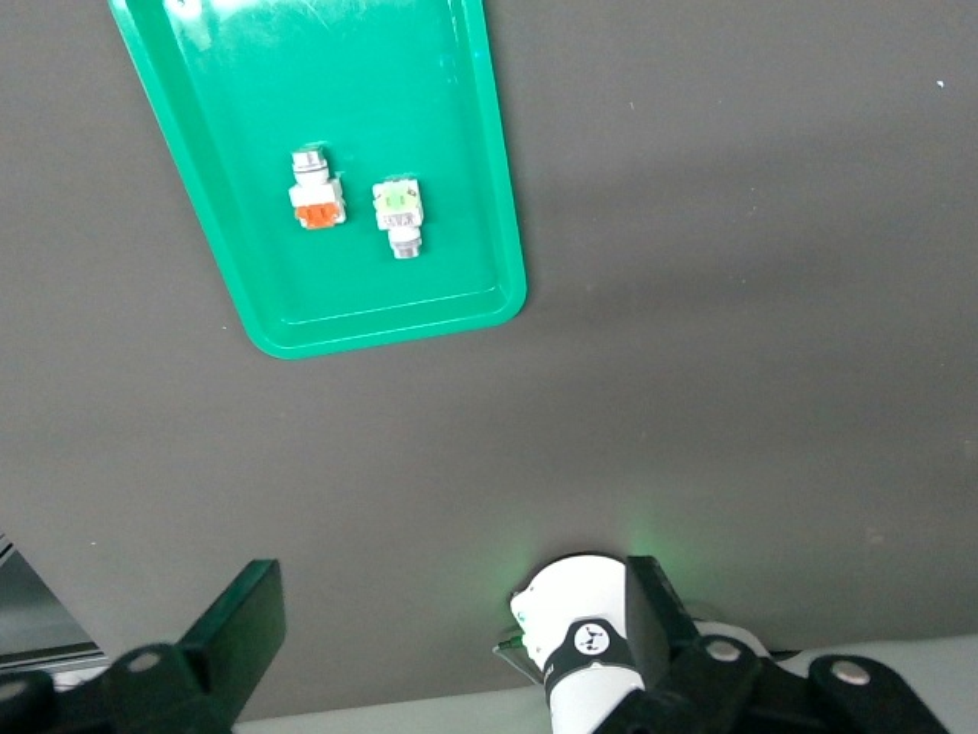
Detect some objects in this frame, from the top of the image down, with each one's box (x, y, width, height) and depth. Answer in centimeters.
- green plastic tray: [110, 0, 416, 359]; 47.9 cm
- small white connector: [289, 145, 58, 84]; 49.6 cm
- small white connector: [373, 179, 50, 81]; 49.8 cm

